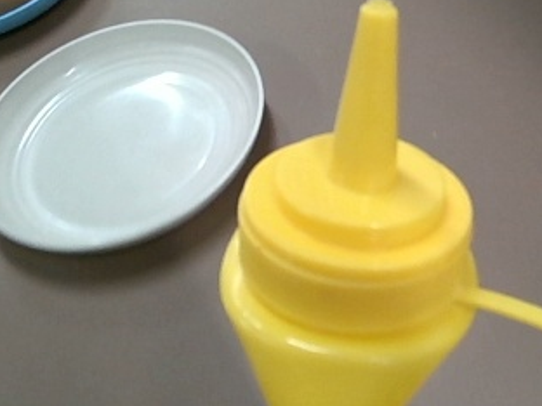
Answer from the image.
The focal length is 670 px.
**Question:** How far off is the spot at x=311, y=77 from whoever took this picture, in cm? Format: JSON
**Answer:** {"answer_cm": 49.3}

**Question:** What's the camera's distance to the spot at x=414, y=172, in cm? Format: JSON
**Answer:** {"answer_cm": 10.7}

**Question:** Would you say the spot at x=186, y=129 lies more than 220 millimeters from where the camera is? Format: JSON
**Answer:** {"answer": true}

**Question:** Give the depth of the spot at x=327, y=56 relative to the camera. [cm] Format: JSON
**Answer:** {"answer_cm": 50.2}

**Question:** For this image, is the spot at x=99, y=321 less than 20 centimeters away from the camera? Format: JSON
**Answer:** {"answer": false}

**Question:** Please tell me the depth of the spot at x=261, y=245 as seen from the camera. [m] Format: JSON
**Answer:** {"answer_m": 0.103}

